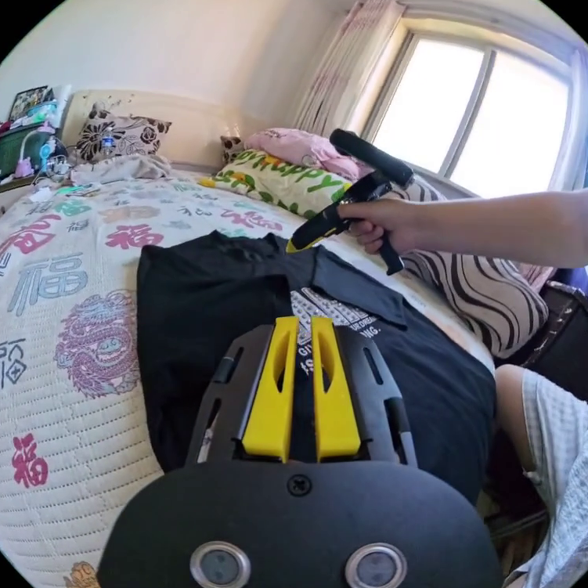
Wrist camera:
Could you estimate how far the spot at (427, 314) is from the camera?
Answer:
roughly 72.5 centimeters
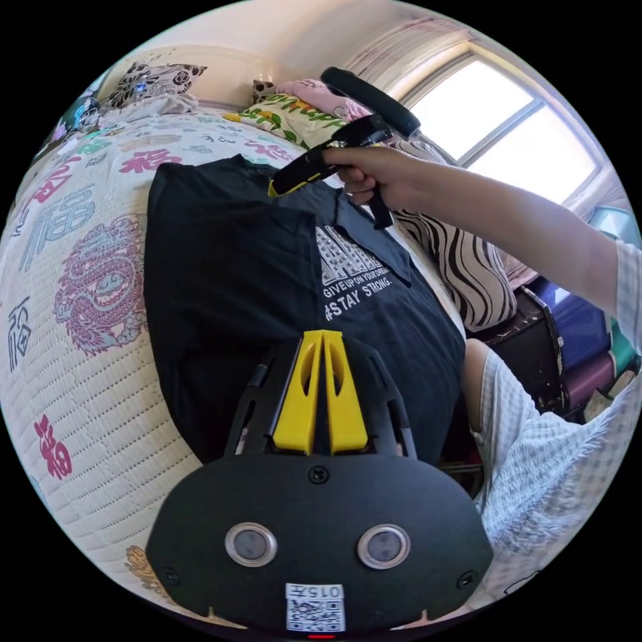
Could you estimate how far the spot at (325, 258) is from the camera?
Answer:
roughly 33.7 centimeters
